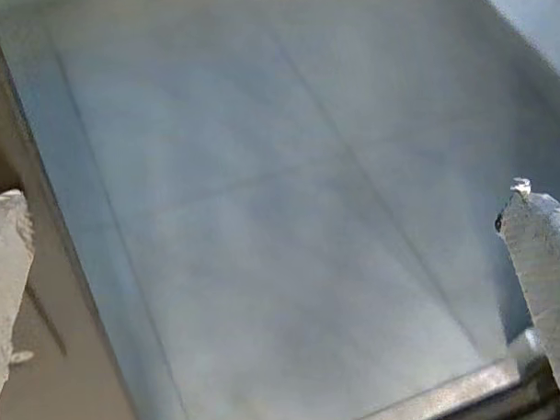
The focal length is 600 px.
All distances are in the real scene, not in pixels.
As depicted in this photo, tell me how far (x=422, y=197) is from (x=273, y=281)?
0.41m

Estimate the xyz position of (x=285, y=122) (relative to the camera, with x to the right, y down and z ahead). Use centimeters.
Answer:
(0.8, -21.5, 149.0)

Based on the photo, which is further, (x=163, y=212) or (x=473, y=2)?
(x=473, y=2)

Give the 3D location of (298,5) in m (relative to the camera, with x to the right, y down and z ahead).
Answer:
(0.045, -0.577, 1.719)

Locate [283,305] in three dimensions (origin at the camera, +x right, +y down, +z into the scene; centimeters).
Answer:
(0.4, 19.6, 122.9)

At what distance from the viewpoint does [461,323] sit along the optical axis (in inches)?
49.17

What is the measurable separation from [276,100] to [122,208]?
0.48 m

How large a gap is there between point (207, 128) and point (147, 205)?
0.26m

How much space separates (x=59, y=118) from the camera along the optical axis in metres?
1.41

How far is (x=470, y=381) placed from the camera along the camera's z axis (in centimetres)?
117.2

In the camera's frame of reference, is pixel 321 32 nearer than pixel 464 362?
No

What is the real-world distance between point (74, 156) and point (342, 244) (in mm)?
645

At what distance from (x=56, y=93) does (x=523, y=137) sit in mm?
1154

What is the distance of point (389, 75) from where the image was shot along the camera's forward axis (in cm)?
160.3

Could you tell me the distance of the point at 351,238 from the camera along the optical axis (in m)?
1.33

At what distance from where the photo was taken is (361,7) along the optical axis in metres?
1.73

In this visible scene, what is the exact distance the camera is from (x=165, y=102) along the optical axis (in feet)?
4.86

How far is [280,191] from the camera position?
54.29 inches

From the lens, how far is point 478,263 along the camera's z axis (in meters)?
1.33

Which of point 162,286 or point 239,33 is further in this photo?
point 239,33

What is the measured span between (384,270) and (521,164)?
45.8 centimetres
